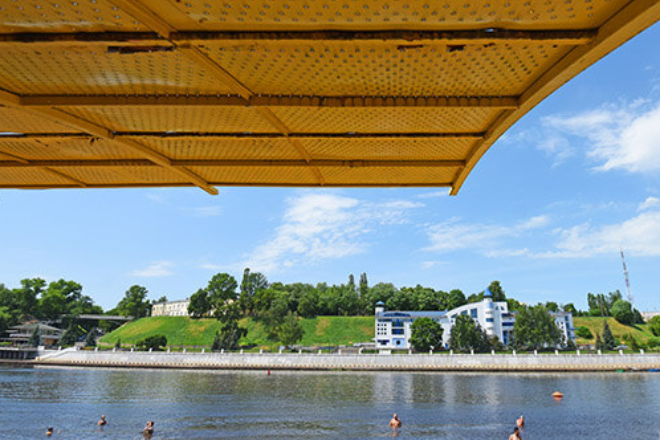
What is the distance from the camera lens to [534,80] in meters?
4.93

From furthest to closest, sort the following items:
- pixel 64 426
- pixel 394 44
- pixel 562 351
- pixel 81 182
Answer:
1. pixel 562 351
2. pixel 64 426
3. pixel 81 182
4. pixel 394 44

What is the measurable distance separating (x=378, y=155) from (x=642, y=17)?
199 inches

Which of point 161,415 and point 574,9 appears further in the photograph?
point 161,415

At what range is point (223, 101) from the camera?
19.1 feet

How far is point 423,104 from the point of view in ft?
18.1

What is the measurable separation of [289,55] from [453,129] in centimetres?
304

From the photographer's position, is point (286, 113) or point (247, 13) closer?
point (247, 13)

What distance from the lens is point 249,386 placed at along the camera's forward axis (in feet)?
169

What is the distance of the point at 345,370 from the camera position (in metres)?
69.7

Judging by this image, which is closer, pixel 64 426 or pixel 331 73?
pixel 331 73

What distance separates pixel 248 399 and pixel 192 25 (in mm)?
40539

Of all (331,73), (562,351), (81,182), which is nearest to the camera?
(331,73)

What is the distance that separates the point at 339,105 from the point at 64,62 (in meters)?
3.13

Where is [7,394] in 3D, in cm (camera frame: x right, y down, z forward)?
(-2780, 1494, 4314)

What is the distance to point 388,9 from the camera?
11.8 feet

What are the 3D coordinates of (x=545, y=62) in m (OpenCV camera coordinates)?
(2.35, -1.71, 4.55)

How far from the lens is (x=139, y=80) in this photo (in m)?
5.54

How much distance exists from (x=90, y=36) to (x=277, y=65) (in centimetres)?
180

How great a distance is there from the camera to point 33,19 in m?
4.26

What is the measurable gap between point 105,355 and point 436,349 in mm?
57109

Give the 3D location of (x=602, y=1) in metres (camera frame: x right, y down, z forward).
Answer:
(2.25, -1.80, 3.36)

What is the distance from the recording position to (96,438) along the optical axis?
82.9ft
